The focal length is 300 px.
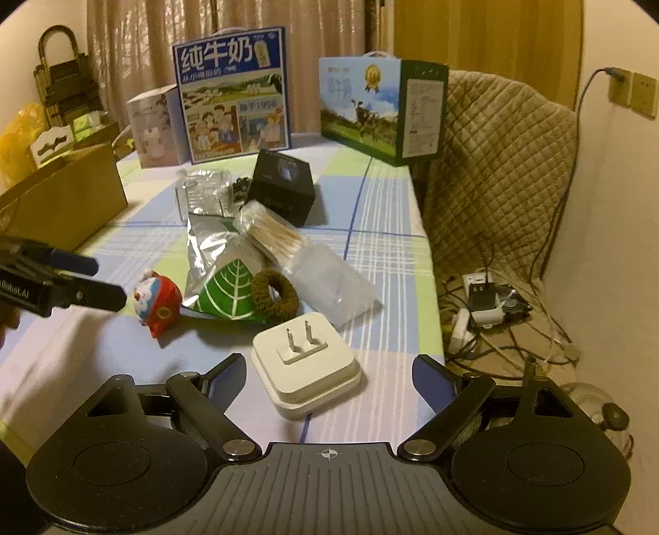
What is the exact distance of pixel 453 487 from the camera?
0.045m

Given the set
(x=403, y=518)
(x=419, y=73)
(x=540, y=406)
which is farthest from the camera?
(x=419, y=73)

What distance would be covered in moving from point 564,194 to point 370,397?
0.788 metres

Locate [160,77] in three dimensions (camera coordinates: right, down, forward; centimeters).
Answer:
(-100.2, -123.5, 131.0)

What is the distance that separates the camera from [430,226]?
2.442 feet

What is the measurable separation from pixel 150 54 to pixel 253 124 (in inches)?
58.17

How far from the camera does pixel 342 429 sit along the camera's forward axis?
185mm

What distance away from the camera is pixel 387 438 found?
0.178m

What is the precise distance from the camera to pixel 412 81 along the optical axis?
426 millimetres

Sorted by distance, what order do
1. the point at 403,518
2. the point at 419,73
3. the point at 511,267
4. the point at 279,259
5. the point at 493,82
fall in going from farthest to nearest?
the point at 511,267 → the point at 493,82 → the point at 419,73 → the point at 279,259 → the point at 403,518

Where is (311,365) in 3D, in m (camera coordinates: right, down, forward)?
(-0.011, 0.051, 0.191)

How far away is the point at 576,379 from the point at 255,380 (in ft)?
2.395

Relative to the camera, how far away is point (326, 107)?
627mm

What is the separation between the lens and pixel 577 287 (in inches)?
23.36

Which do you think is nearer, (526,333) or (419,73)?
(419,73)

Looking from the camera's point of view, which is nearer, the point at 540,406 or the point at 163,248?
the point at 540,406

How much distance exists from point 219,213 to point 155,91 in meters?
0.437

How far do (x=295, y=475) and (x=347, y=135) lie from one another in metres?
0.663

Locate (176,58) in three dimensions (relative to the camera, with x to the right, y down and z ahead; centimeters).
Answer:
(-30.0, -44.8, 42.9)

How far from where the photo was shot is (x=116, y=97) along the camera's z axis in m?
1.372

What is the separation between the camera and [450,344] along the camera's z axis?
0.593 m

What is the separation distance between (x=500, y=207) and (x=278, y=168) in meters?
0.595
